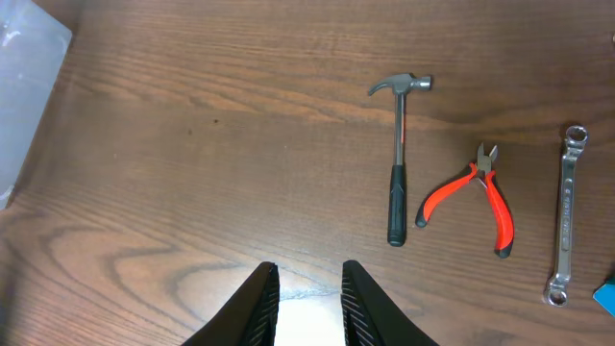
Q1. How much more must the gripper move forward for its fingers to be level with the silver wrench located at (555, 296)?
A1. Still 13.3 centimeters.

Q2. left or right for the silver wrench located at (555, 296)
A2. Right, no doubt.

